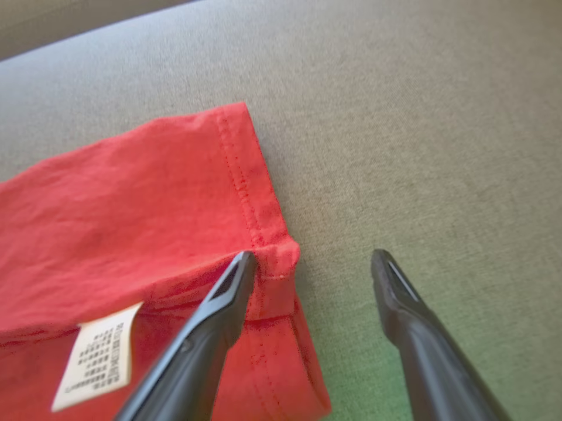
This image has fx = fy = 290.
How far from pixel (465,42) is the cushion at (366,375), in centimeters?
22.3 cm
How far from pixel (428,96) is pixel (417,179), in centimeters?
6.2 cm
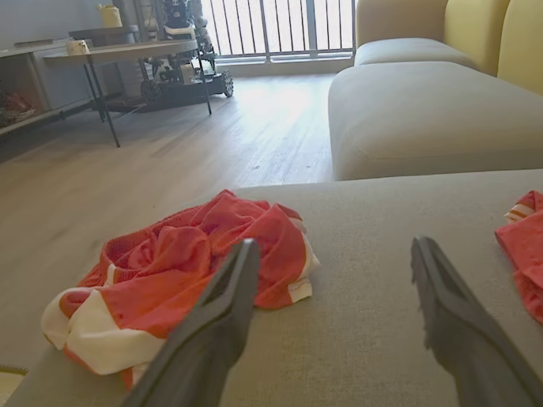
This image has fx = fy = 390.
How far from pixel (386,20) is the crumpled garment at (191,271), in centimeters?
288.8 cm
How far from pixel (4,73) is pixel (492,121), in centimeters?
257.3 cm
